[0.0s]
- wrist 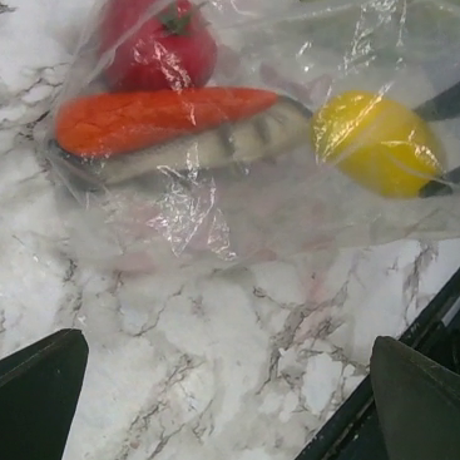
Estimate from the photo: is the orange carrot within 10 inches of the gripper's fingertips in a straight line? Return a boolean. true
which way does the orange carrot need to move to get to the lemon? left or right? right
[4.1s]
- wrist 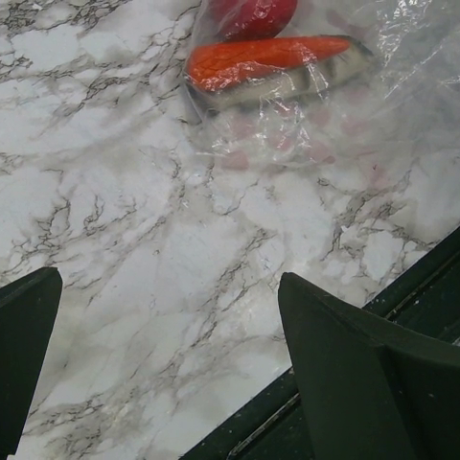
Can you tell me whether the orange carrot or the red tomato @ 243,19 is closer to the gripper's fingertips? the orange carrot
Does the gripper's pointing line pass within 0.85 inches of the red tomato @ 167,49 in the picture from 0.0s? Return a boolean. false
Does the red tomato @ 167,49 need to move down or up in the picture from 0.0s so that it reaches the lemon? down
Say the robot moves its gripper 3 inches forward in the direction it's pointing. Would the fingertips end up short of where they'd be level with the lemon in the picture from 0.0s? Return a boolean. true
